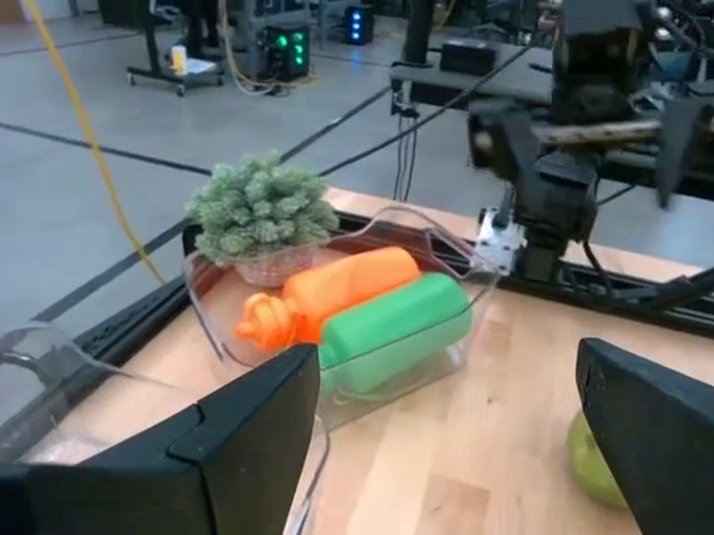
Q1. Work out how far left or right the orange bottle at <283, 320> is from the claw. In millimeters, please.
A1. Left 116mm.

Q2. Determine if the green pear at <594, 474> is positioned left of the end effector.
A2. No.

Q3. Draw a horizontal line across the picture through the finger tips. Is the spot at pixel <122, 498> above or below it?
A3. Below.

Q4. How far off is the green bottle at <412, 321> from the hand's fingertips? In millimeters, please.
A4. 320mm.

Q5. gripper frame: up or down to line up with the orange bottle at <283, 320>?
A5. Down.

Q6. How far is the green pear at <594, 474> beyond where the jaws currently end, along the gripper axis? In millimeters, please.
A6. 191mm.

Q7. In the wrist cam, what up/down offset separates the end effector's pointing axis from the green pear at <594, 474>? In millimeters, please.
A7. Down 210mm.

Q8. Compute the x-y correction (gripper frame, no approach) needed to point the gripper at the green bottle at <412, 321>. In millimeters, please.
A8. Left 1mm, down 132mm.

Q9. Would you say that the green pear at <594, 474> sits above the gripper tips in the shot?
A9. No.

